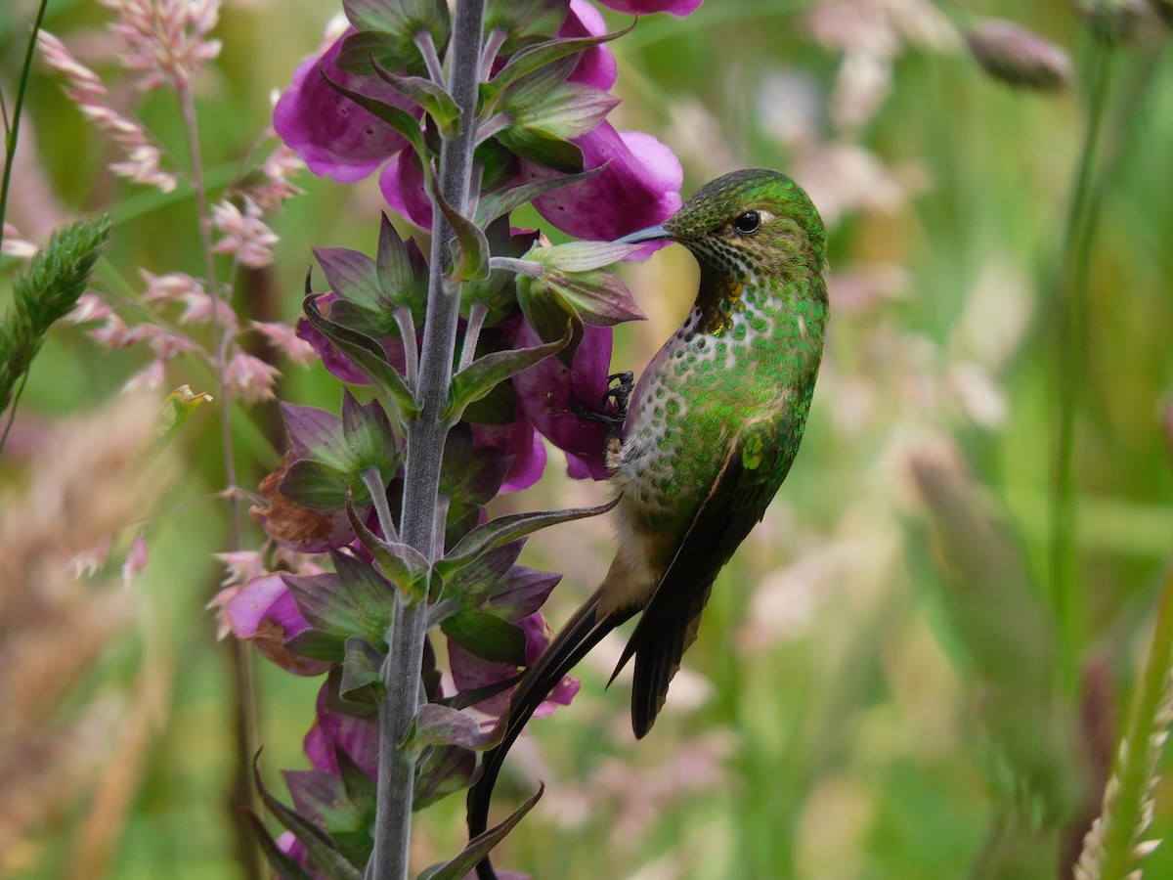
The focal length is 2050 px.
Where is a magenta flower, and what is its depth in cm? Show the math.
Pixel: (614, 187)
Opposite edges: (536, 207), (682, 169)
Apparent span = sqrt((682 - 536)^2 + (207 - 169)^2) = 151 px
Physical span: about 2.2 cm
Depth = focal length * physical span / apparent span = 2050 * 2.2 / 151 = 29.9 cm
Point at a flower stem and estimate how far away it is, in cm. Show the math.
Pixel: (1073, 360)
Opposite edges: (1064, 680), (1092, 41)
Apparent span = sqrt((1092 - 1064)^2 + (680 - 41)^2) = 640 px
Physical span: about 12.5 cm
Depth = focal length * physical span / apparent span = 2050 * 12.5 / 640 = 40.0 cm
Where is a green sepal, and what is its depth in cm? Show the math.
Pixel: (509, 534)
Opposite edges: (434, 567), (617, 497)
Apparent span = sqrt((617 - 434)^2 + (567 - 497)^2) = 196 px
Physical span: about 2.6 cm
Depth = focal length * physical span / apparent span = 2050 * 2.6 / 196 = 27.2 cm
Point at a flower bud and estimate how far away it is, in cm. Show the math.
Pixel: (1020, 57)
Opposite edges: (968, 33), (1069, 78)
Apparent span = sqrt((1069 - 968)^2 + (78 - 33)^2) = 111 px
Physical span: about 2.2 cm
Depth = focal length * physical span / apparent span = 2050 * 2.2 / 111 = 40.6 cm
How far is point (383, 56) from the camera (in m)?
0.276
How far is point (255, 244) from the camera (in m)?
0.325
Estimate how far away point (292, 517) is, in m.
0.289
